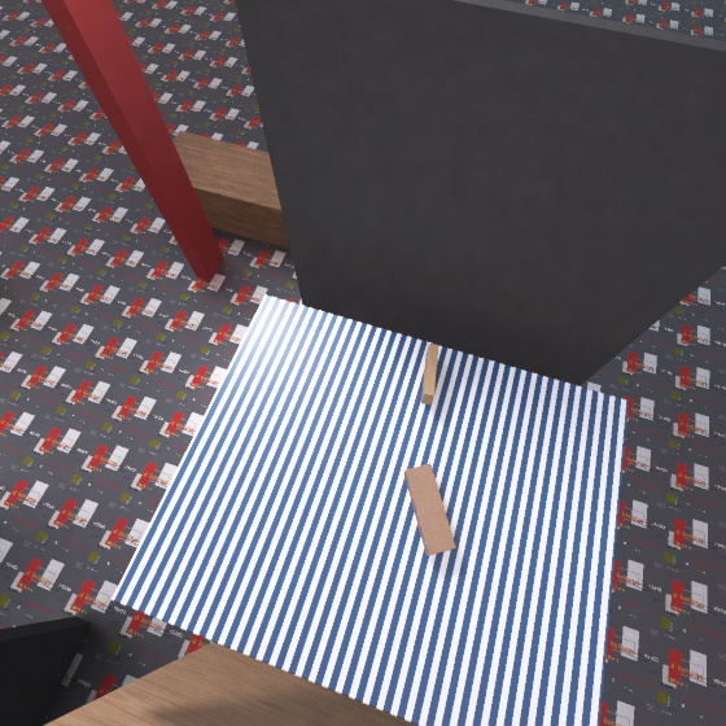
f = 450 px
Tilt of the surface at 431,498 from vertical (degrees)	90°
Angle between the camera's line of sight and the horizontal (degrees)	65°
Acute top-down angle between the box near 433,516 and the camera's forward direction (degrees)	14°
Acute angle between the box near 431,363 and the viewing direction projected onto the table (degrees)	8°
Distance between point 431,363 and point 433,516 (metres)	0.29 m
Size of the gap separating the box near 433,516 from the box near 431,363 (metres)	0.13 m
